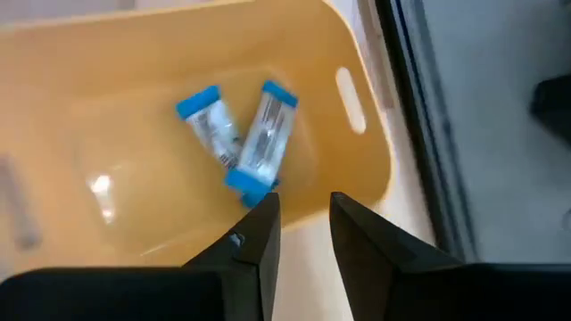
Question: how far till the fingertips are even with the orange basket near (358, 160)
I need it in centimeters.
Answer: Approx. 10.0 centimetres

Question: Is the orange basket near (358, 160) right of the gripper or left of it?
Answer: Right

